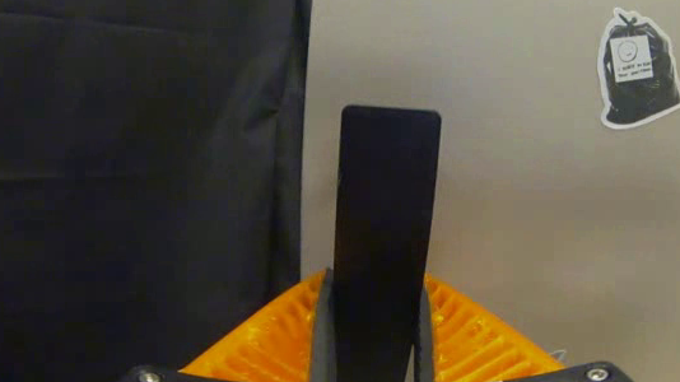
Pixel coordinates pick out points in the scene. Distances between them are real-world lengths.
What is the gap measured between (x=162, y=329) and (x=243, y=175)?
0.381 metres

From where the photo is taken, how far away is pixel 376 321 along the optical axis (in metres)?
0.147

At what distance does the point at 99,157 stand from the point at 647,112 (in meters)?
0.688

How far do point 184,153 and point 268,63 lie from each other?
22.8 centimetres

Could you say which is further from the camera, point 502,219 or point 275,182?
point 275,182

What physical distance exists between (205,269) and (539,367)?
0.701 meters

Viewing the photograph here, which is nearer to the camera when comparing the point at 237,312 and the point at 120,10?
the point at 120,10

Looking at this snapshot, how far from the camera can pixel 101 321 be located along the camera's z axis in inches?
22.15

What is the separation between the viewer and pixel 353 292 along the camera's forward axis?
14.5cm

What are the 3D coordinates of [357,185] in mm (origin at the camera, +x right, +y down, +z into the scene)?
(6, -2, 134)

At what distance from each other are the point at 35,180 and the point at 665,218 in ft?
2.201

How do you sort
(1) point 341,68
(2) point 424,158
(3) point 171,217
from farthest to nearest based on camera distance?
(3) point 171,217 → (1) point 341,68 → (2) point 424,158

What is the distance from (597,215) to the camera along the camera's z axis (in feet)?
0.476

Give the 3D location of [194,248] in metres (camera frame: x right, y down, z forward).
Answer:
(-0.261, 0.129, 0.704)

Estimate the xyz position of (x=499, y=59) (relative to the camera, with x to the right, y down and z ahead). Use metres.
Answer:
(0.063, -0.057, 0.143)

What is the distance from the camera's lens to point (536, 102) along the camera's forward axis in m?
0.143

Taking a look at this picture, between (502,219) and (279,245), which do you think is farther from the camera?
(279,245)

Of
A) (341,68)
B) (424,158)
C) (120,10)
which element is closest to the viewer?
(424,158)

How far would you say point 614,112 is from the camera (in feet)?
0.438

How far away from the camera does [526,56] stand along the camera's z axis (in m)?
0.140

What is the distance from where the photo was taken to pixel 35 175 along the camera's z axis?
47.3cm

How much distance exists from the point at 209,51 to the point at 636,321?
67.4 centimetres

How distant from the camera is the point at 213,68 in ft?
2.034
